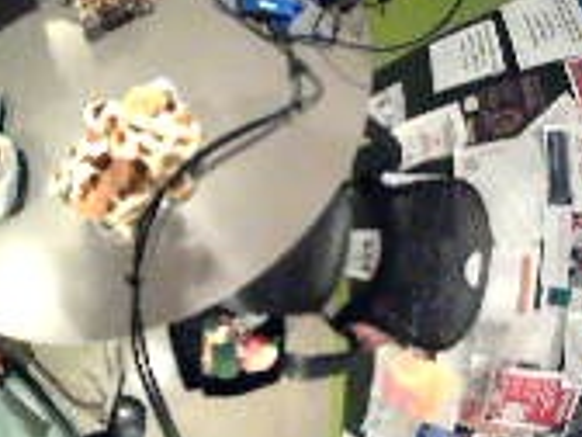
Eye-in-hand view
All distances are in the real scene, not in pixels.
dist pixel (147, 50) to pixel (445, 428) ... 121 centimetres
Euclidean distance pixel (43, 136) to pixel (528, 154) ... 95 centimetres
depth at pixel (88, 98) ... 23 centimetres
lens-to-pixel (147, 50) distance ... 27 centimetres
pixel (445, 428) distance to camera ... 68 centimetres
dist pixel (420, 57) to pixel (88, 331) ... 123 centimetres
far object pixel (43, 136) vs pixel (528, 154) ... pixel (528, 154)
